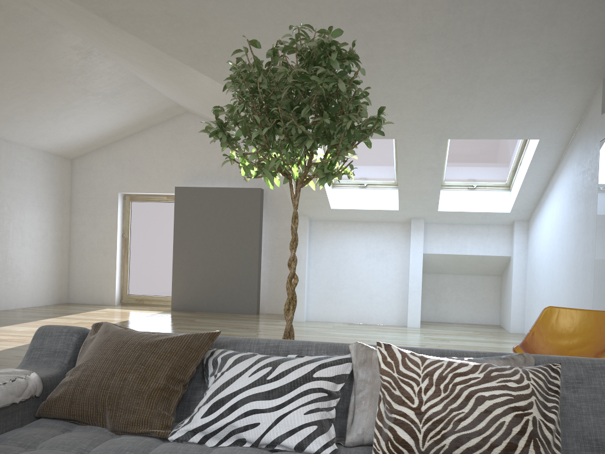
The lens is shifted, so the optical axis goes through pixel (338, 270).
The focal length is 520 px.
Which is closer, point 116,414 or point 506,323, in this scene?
point 116,414

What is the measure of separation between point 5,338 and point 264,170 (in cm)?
513

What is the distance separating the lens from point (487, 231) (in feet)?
26.9

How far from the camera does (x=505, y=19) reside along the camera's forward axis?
178 inches

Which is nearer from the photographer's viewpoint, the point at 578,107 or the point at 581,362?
the point at 581,362

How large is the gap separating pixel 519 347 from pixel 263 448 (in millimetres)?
2300

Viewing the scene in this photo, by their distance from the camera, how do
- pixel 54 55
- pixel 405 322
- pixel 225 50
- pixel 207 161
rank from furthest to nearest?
pixel 207 161, pixel 405 322, pixel 54 55, pixel 225 50

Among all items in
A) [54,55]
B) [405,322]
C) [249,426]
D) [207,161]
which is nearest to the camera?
[249,426]

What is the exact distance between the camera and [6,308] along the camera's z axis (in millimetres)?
8630

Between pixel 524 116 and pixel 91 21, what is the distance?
181 inches

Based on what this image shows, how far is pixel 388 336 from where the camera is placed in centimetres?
711

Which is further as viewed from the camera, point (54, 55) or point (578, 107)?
point (54, 55)

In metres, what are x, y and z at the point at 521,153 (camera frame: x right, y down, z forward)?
(2.43, -1.55, 6.97)

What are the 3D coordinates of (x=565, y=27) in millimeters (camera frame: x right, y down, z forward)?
(1963, -2107, 4548)

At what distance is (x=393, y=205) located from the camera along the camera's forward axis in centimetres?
802

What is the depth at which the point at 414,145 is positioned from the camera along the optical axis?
638 cm

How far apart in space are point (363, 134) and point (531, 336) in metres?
2.18

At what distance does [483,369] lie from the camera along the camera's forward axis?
5.03 feet

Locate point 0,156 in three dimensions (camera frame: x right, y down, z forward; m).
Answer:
(-5.41, -1.81, 8.38)

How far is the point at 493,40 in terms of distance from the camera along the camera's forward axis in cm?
475

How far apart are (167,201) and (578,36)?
25.2 ft

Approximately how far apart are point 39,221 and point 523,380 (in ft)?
32.2

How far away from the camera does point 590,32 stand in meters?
4.57
